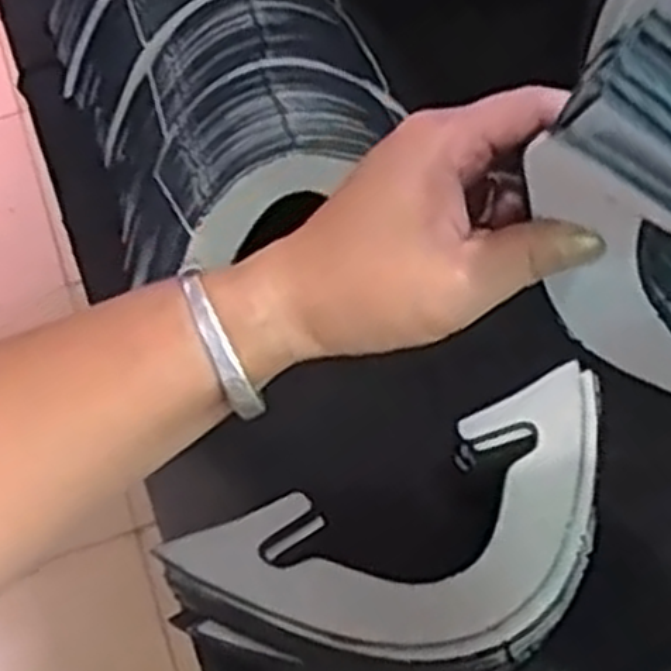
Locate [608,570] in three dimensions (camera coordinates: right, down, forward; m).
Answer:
(0.154, 0.132, 0.614)

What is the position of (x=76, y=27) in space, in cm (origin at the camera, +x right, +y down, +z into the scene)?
(-22.7, -27.1, 93.4)

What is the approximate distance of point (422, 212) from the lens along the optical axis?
357mm

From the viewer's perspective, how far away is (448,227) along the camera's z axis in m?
0.360

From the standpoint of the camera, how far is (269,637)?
582 mm

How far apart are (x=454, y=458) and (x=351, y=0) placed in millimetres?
887

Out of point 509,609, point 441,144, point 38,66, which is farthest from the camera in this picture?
point 38,66

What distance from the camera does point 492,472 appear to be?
0.603 meters

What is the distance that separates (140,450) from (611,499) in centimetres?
35.4

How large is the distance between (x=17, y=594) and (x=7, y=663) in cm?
8.9

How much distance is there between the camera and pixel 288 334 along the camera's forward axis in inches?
14.24

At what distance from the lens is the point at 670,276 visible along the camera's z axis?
38.6 cm

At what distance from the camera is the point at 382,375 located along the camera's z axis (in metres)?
0.678

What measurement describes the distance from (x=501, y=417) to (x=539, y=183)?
275mm

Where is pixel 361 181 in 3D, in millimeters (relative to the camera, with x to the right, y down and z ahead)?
(9, -52, 359)

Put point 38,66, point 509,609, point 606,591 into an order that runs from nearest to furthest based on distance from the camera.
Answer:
point 509,609 < point 606,591 < point 38,66

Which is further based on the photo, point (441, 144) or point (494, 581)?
point (494, 581)

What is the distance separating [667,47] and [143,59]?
63.7 centimetres

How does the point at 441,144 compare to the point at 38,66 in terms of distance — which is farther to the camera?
the point at 38,66

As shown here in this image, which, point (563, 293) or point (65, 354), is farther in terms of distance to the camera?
point (563, 293)

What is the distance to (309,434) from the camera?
2.221ft

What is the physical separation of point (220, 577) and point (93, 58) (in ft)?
1.726

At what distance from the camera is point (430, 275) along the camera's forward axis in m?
0.345
